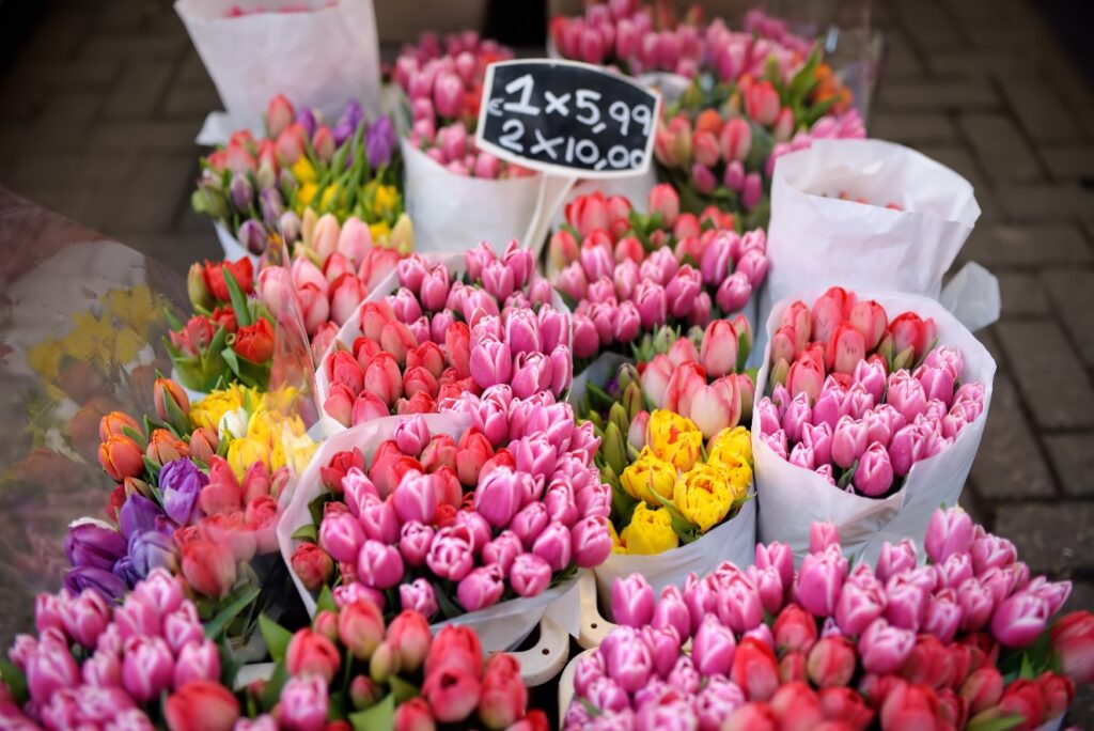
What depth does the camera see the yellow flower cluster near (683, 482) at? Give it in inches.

I'd say 47.6 in.

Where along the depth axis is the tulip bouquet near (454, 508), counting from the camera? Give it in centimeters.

Estimated at 111.9 cm.

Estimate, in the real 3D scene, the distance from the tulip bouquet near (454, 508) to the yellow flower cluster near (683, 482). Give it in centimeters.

roughly 19.3 cm

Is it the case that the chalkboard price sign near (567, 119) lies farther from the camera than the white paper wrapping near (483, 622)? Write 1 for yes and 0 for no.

1

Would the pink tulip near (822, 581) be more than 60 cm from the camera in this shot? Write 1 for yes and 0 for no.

1

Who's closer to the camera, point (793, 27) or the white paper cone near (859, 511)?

The white paper cone near (859, 511).

